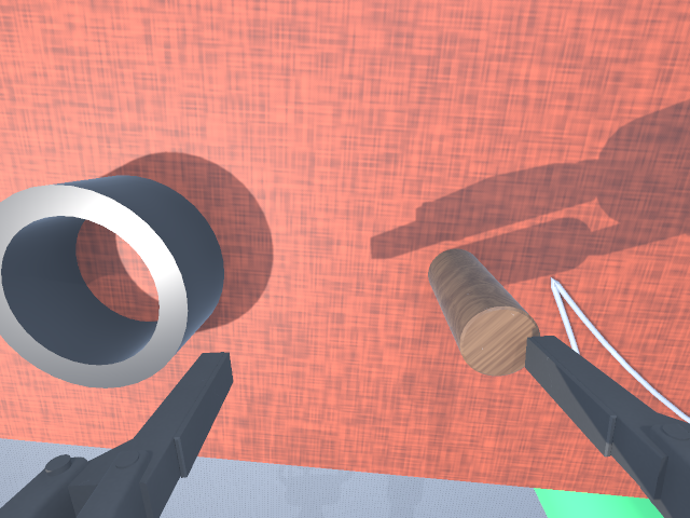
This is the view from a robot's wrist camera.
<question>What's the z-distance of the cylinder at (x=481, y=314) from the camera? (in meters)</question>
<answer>0.138 m or so.</answer>
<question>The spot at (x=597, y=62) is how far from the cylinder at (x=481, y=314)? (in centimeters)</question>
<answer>They're about 14.1 cm apart.</answer>
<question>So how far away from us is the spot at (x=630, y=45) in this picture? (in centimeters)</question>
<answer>Approximately 17.8 cm.</answer>
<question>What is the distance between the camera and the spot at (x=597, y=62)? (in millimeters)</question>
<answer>I'd estimate 180 mm.</answer>
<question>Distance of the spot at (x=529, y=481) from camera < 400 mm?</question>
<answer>yes</answer>
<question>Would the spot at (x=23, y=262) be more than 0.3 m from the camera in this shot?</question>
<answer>no</answer>
